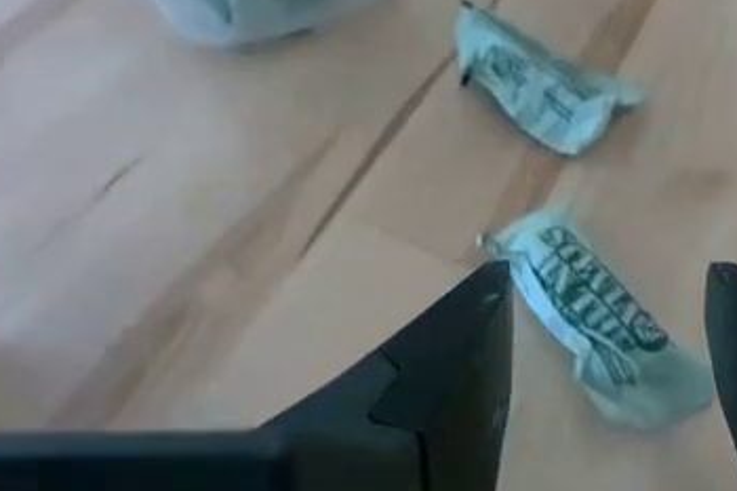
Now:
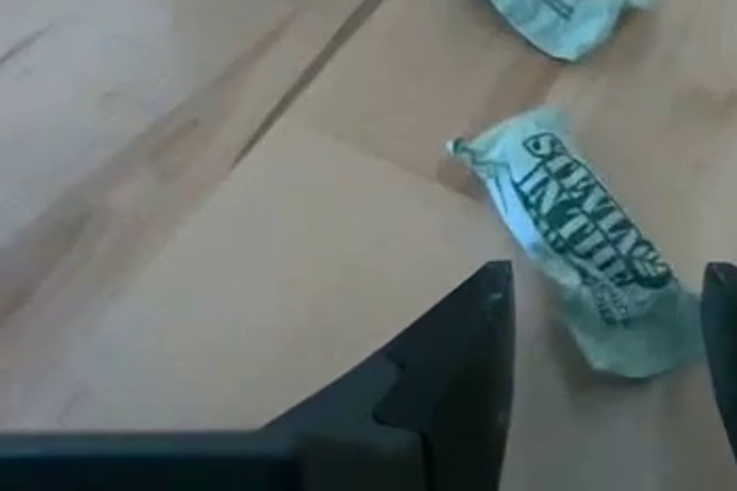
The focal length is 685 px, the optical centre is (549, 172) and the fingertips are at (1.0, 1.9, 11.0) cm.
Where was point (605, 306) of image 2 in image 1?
[613, 367]
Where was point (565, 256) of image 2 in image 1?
[577, 327]
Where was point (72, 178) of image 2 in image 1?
[169, 278]
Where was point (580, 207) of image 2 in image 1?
[588, 286]
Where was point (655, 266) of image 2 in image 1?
[653, 332]
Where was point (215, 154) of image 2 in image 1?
[282, 253]
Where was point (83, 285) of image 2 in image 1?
[183, 367]
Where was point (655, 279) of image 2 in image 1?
[654, 343]
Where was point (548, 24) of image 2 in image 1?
[552, 125]
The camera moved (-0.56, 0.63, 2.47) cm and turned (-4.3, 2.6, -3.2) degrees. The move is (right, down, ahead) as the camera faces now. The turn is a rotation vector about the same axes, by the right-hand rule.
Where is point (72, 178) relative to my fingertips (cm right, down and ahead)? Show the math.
Match in image 1: (169, 278)
Lens distortion: small
Without the rotation = (169, 278) rotated by (4.3, -2.6, 3.2) degrees = (126, 205)
Parallax in x = 126 - 72 = 54 px
Pixels from centre = 126 - 549 = -423 px
Depth = (focal length * move right - pixels from centre * move ahead) / parallax = (685 * (-0.56) - (-423) * 2.47) / 54 = (-383.6 - (-1044.81)) / 54 = 661.21 / 54 = 12.2 cm
Right of the camera = (x - centre x) * depth / focal length = (72 - 549) * 12.2 / 685 = -8.5 cm
Down from the camera = (y - centre y) * depth / focal length = (178 - 172) * 12.2 / 685 = 0.1 cm
From the fingertips = (right, down, depth) - fingertips = (-8.5, 0.1, 12.2) - (1.0, 1.9, 11.0) = (-9.5, -1.8, 1.2) cm
Is that point where the fingertips would close? no
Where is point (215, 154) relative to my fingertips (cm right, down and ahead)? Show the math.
Match in image 1: (282, 253)
Lens distortion: small
Without the rotation = (282, 253) rotated by (4.3, -2.6, 3.2) degrees = (244, 186)
Parallax in y = 186 - 154 = 32 px
Pixels from centre = 186 - 172 = 14 px
Depth = (focal length * move down - pixels from centre * move ahead) / parallax = (685 * 0.63 - 14 * 2.47) / 32 = (431.55 - 34.58) / 32 = 396.97 / 32 = 12.4 cm
Right of the camera = (x - centre x) * depth / focal length = (215 - 549) * 12.4 / 685 = -6.0 cm
Down from the camera = (y - centre y) * depth / focal length = (154 - 172) * 12.4 / 685 = -0.3 cm
From the fingertips = (right, down, depth) - fingertips = (-6.0, -0.3, 12.4) - (1.0, 1.9, 11.0) = (-7.0, -2.2, 1.4) cm
Is that point where the fingertips would close? no
